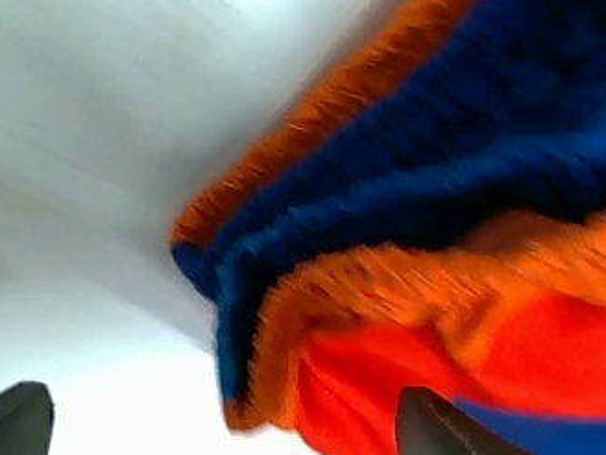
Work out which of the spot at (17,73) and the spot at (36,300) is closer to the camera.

The spot at (17,73)

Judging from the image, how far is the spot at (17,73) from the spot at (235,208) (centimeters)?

5.6 cm

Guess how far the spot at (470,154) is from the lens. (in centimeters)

15.3 cm

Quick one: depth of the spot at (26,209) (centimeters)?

16.2 cm

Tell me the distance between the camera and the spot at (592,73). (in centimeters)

15.0 cm

